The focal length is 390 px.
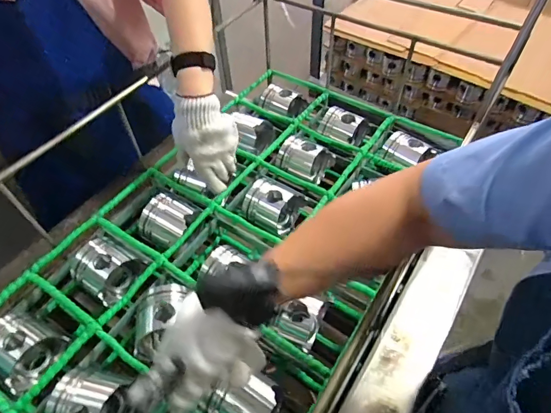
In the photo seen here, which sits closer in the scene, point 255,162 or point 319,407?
point 319,407

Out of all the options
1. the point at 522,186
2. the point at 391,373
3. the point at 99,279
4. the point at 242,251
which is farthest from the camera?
the point at 242,251

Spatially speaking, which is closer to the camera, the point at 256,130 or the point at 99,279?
the point at 99,279

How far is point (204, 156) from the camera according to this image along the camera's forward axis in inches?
25.17

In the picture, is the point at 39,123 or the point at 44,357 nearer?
the point at 44,357

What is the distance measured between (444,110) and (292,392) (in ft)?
4.152

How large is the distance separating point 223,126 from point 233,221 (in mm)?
163

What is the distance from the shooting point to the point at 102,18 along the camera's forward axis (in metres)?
0.628

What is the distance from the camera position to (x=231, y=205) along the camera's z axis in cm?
75.3

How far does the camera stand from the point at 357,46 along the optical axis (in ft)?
5.366

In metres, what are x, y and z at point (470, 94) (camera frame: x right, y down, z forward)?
(0.703, -0.404, 1.392)

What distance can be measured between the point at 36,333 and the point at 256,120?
0.551 metres

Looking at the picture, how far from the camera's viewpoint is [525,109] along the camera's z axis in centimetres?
132.1

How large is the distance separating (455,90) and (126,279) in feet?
4.285

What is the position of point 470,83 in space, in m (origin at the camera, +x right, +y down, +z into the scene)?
(0.702, -0.443, 1.385)

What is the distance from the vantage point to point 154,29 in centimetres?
80.1

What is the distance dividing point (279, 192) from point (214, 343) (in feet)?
1.218

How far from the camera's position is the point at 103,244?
64.6cm

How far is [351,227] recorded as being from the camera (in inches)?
13.73

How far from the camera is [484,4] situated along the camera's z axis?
1.598m

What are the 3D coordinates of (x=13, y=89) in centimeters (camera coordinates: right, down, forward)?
(-41.7, -18.6, 61.3)

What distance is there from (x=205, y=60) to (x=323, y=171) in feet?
1.096

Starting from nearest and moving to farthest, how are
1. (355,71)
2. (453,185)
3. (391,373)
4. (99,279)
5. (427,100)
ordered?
(453,185), (391,373), (99,279), (427,100), (355,71)
